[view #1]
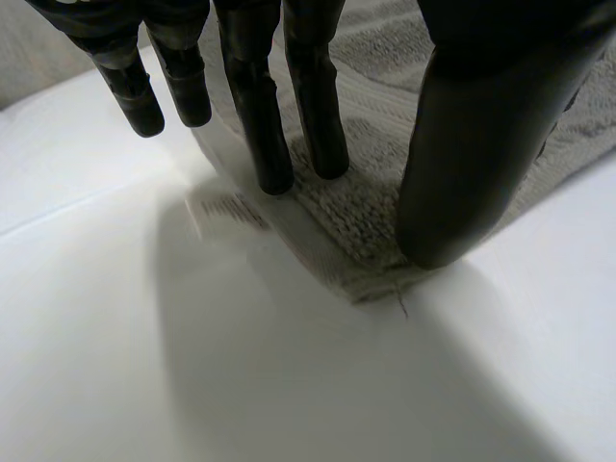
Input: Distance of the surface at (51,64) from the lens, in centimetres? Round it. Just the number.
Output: 63
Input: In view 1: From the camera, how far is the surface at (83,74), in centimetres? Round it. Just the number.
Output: 63
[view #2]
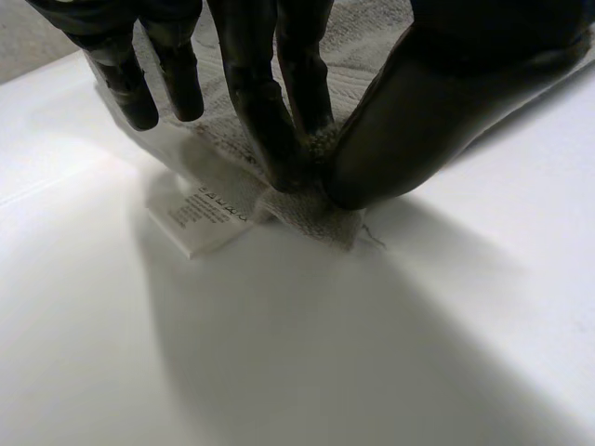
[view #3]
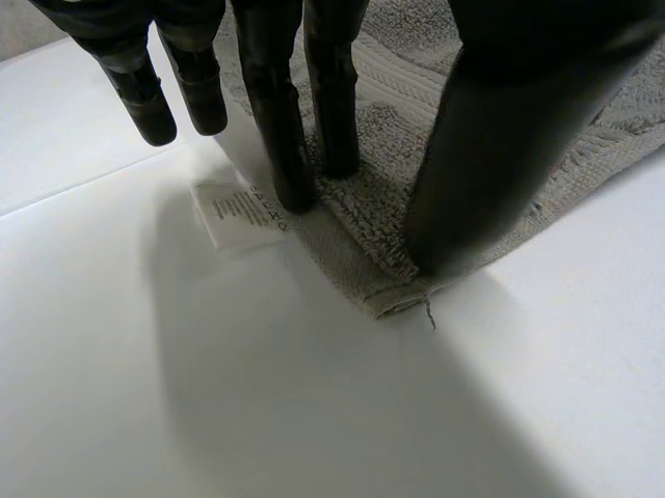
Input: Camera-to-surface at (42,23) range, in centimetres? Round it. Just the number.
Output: 59
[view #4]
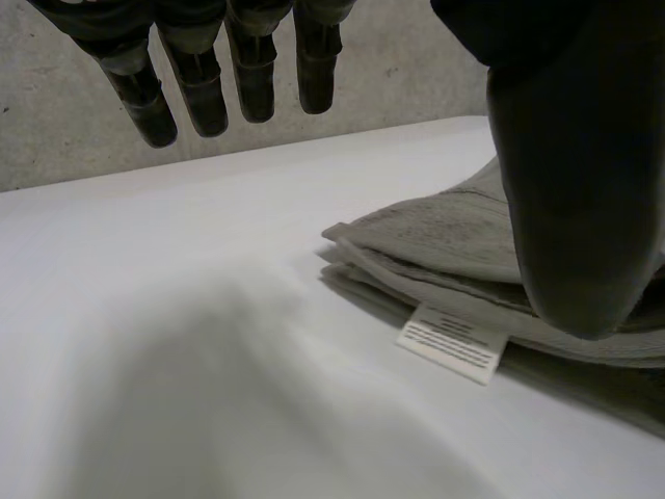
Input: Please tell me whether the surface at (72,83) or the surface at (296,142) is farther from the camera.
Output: surface at (296,142)
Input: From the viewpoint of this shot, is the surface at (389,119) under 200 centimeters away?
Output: yes
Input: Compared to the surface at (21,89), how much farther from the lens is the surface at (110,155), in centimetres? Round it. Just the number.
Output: 8
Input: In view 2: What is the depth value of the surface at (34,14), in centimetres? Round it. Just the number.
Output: 58
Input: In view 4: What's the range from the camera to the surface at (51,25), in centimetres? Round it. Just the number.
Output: 51
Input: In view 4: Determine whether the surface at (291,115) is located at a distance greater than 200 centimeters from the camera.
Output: no
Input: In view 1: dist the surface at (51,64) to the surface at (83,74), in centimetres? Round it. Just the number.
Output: 5
